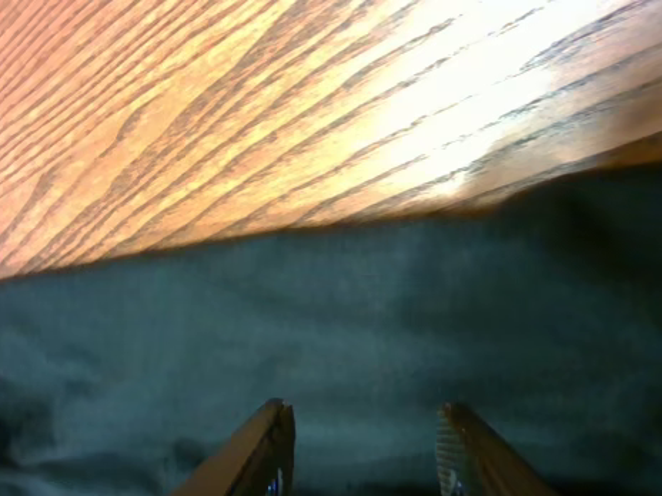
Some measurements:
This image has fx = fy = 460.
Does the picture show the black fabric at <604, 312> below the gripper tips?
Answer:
No.
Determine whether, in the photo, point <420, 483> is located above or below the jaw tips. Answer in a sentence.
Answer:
Point <420, 483> appears below the jaw tips in the photo.
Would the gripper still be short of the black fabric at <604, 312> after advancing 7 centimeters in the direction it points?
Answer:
No.
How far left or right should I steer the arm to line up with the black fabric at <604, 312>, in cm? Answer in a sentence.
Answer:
Laterally, the black fabric at <604, 312> lies away from the gripper tips by 7.1 centimeters right.
